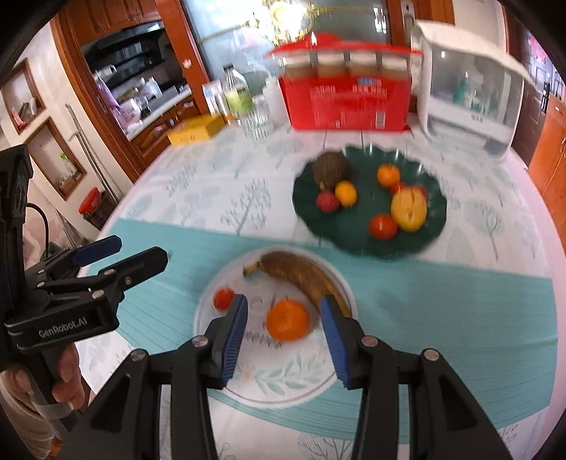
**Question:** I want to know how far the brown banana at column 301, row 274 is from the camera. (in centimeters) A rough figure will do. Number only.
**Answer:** 24

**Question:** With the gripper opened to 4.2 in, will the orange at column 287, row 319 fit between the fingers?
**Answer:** yes

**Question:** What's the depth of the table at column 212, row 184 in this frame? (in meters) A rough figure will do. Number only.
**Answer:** 0.42

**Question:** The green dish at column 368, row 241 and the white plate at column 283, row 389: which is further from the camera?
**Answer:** green dish

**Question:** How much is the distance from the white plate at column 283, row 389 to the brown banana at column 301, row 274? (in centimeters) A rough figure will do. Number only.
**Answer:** 13

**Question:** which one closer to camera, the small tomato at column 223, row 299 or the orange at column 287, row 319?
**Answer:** orange

